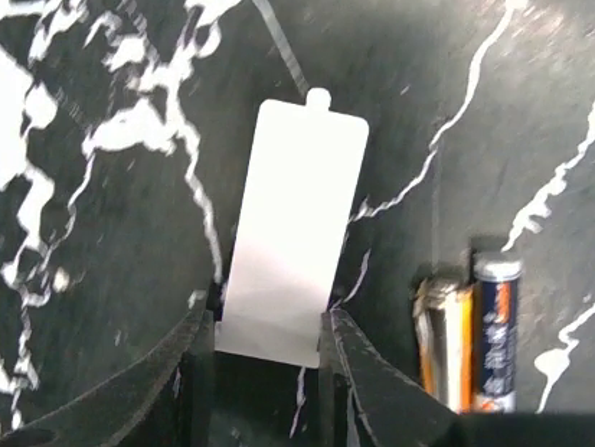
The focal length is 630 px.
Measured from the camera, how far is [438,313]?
0.139 m

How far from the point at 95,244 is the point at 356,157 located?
0.068 m

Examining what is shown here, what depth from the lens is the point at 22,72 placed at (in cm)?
14.5

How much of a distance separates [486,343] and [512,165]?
40mm

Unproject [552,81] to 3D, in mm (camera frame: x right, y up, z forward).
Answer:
(53, 29, 130)

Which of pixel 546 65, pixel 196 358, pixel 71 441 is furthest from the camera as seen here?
pixel 546 65

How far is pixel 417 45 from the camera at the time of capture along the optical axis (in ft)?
0.433

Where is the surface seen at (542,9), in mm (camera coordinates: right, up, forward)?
(49, 43, 127)

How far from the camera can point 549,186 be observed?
136 millimetres

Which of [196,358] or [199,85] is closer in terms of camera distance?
[196,358]

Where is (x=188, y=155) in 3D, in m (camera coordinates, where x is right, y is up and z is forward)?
(-0.025, 0.016, 0.145)

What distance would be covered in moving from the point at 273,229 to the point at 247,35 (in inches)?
1.69

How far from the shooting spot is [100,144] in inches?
5.80

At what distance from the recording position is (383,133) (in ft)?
0.452

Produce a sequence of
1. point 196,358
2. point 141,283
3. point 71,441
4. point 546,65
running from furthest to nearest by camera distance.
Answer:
point 141,283
point 546,65
point 196,358
point 71,441

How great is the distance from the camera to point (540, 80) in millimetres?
131

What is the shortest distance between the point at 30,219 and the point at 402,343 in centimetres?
9.7

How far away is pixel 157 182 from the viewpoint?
0.486ft

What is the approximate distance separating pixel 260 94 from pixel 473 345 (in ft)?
0.244

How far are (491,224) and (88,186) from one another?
0.311 ft

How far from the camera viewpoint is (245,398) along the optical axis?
0.528ft

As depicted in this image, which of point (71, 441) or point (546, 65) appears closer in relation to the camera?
point (71, 441)

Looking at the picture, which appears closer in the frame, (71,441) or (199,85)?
(71,441)
